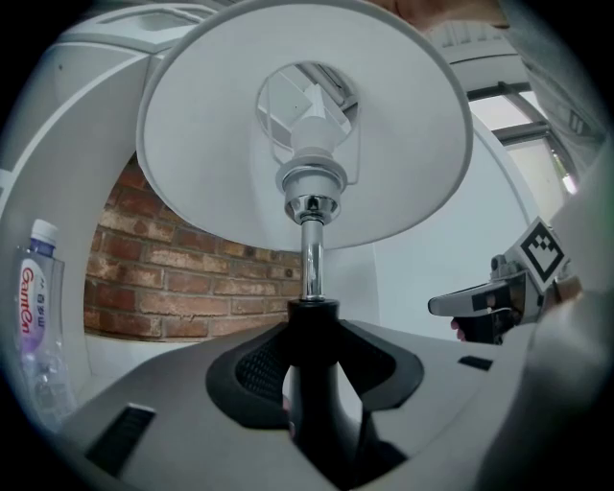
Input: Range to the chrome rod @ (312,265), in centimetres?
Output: 10.3 cm
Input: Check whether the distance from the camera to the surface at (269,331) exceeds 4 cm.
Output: yep
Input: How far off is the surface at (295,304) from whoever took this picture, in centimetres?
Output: 9.6 cm
